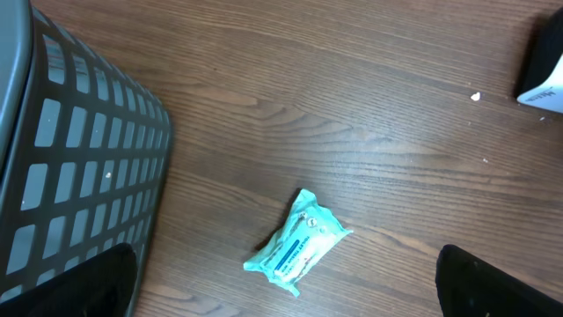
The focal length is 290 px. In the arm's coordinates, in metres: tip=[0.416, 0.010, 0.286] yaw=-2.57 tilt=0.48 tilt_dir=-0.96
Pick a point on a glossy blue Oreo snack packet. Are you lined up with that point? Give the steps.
Glossy blue Oreo snack packet: at (311, 232)
Spot straight below the gripper: (286, 189)
Gap right in the picture ≈ 0.031 m
Gap up in the picture ≈ -0.051 m
Picture right, in the arm's axes = (cos(yaw), sin(yaw)) = (cos(-2.57), sin(-2.57)) = (-0.841, -0.541)
Picture up, in the arm's axes = (-sin(yaw), cos(yaw)) = (0.541, -0.841)
Move = gap right · picture right + gap up · picture up = 0.031 · (-0.841, -0.541) + (-0.051) · (0.541, -0.841) = (-0.054, 0.026) m
Goal = tip + move = (0.416, 0.010) + (-0.054, 0.026) = (0.362, 0.036) m
Length of the move = √((-0.054)² + 0.026²) = 0.060 m
Lined up (within 0.02 m)? 0.060 ≥ 0.02, so no
